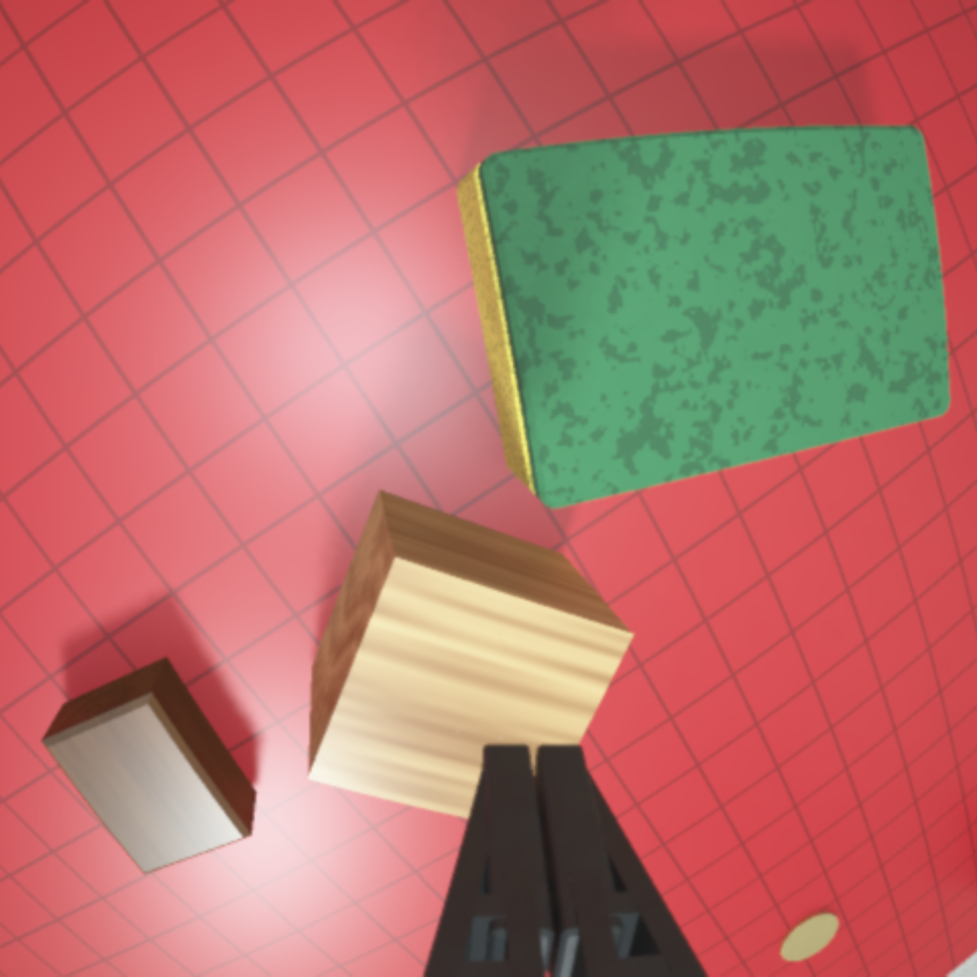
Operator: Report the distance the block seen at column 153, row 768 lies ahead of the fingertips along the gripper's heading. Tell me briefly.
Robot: About 4.5 centimetres along the axis.
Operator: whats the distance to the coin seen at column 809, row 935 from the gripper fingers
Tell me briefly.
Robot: About 20.3 centimetres from the coin seen at column 809, row 935.
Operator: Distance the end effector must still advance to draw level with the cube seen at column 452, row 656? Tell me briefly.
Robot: About 3.3 centimetres, forward only.
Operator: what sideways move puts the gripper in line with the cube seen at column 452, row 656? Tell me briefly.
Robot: 1.0 centimetres left, roughly.
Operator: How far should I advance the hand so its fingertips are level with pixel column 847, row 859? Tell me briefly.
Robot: 9.3 centimetres in the pointing direction.
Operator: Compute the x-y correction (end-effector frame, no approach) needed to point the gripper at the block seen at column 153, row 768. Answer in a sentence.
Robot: Move 7.1 centimetres left and 3.6 centimetres down to align with the block seen at column 153, row 768.
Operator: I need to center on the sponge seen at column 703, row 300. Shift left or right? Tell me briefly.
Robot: Going by the photo, right.
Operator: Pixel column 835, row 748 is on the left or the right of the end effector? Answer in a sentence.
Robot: It's right for pixel column 835, row 748.
